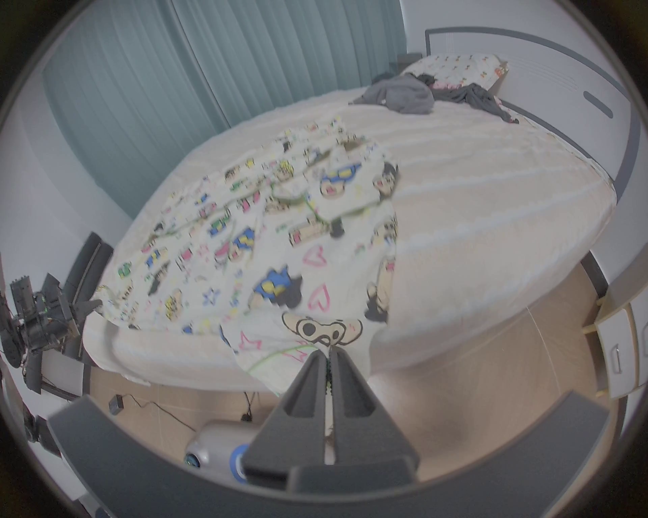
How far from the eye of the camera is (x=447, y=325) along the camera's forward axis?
0.464 ft

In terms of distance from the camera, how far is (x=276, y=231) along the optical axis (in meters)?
0.200

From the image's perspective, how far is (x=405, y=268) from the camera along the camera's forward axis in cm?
15.1

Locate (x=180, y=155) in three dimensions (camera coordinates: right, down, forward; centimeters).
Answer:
(-134.5, -96.8, 119.2)

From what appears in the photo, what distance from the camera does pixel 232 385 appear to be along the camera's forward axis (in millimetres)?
177

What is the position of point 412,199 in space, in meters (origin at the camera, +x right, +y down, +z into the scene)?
(0.108, -0.073, 0.192)

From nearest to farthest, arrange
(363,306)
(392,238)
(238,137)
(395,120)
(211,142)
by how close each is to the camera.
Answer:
(363,306)
(392,238)
(395,120)
(238,137)
(211,142)

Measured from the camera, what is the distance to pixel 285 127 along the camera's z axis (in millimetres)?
519

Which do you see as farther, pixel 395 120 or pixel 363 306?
pixel 395 120

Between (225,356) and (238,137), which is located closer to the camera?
(225,356)

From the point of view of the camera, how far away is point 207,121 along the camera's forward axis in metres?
1.043

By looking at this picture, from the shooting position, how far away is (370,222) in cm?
17.9

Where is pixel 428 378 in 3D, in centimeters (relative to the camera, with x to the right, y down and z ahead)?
(30.7, 34.9, 40.5)

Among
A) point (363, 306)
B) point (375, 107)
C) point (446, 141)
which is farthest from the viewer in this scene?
point (375, 107)

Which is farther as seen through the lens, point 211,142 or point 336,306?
point 211,142

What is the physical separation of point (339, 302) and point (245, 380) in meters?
0.147

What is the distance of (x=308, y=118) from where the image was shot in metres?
0.520

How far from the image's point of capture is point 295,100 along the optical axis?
3.641ft

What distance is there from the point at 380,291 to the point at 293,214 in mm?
131

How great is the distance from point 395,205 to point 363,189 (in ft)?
0.137

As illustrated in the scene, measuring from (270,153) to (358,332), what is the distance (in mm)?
420

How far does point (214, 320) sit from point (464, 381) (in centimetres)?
65.2

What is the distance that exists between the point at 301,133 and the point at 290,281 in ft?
1.188
